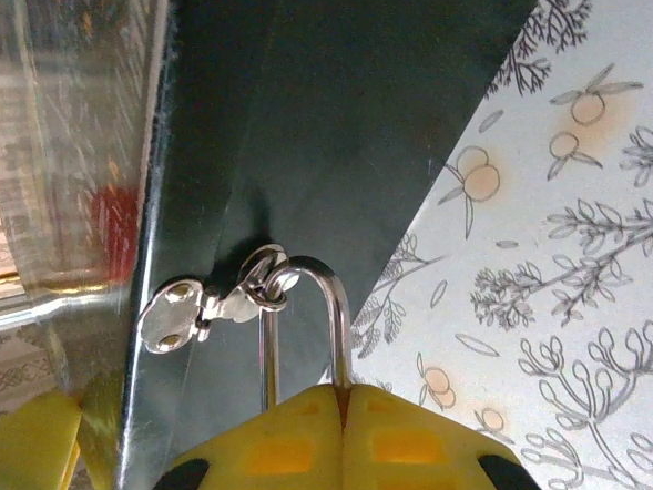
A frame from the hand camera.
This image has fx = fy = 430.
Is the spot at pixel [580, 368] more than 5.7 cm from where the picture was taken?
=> Yep
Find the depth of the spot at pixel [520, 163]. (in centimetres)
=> About 10.8 cm
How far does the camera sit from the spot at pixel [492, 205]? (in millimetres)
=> About 115 mm
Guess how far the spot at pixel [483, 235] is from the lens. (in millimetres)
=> About 119 mm
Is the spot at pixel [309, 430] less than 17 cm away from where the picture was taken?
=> Yep
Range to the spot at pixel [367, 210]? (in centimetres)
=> About 12.0 cm
